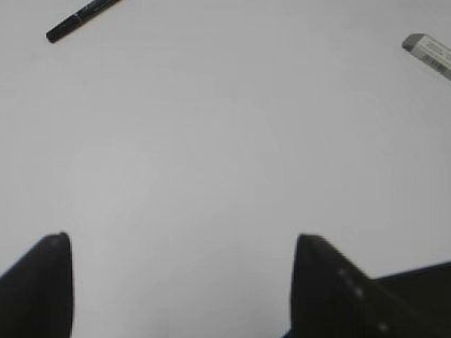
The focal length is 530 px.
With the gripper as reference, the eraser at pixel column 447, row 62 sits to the right.
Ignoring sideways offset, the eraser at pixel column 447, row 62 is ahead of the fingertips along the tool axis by 28 cm.
